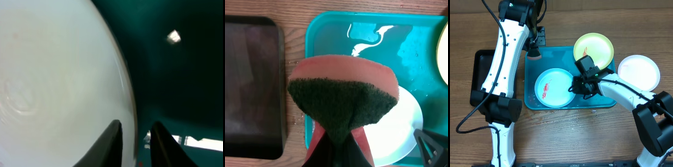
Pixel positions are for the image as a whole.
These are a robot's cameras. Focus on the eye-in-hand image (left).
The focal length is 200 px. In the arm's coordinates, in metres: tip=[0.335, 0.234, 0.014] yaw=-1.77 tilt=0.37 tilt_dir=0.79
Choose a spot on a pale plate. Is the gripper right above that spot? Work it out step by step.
Pale plate: at (34, 72)
Going straight down, the gripper lands at: (144, 115)
Gap right in the picture ~ -0.068 m
Gap up in the picture ~ 0.020 m
Picture right, in the arm's axes = (cos(yaw), sin(yaw)) = (cos(-1.77), sin(-1.77)) = (-0.198, -0.980)
Picture up, in the arm's axes = (-sin(yaw), cos(yaw)) = (0.980, -0.198)
Move = gap right * picture right + gap up * picture up = -0.068 * (-0.198, -0.980) + 0.020 * (0.980, -0.198) = (0.033, 0.063) m
Target = tip + move = (0.335, 0.234) + (0.033, 0.063) = (0.368, 0.297) m
Distance to move = sqrt(0.033**2 + 0.063**2) = 0.071 m
Lined up (within 0.02 m)? 0.071 >= 0.02, so no
